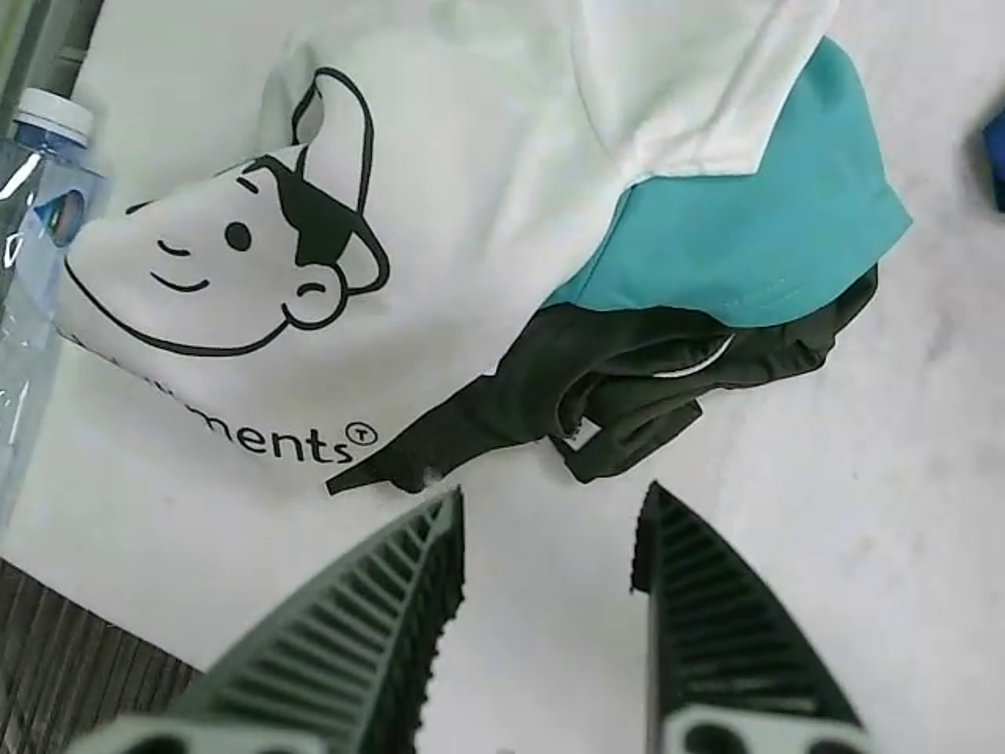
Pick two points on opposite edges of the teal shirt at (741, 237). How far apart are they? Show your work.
Real size ≈ 5.7 cm
Edge pixels: (693, 175), (800, 315)
Apparent size = √((800 - 693)² + (315 - 175)²) = 176 px
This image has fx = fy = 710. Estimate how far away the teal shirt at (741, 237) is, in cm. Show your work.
Depth = focal length · real size / apparent size = 710 · 5.7 / 176 = 23.0 cm
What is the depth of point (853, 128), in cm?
23.3
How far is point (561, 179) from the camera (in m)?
0.222
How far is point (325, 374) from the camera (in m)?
0.248
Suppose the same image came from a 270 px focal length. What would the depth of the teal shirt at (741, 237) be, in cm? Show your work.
Depth = focal length · real size / apparent size = 270 · 5.7 / 176 = 8.7 cm
